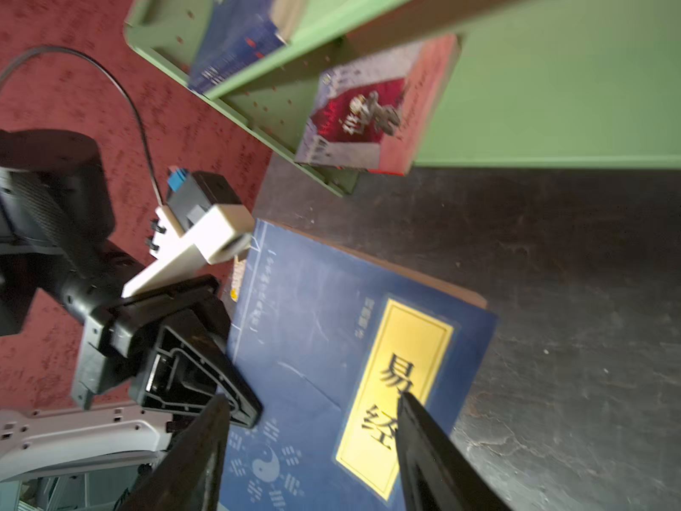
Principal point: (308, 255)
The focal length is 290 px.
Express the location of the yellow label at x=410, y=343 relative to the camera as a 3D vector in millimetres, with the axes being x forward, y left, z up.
(134, -48, -41)

